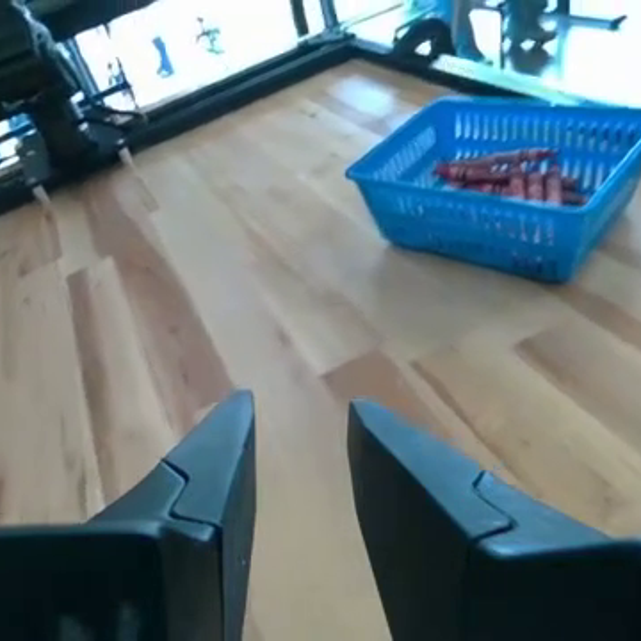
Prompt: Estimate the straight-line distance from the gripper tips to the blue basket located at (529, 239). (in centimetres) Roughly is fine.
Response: From the end effector fingertips to the blue basket located at (529, 239) it is 25 centimetres.

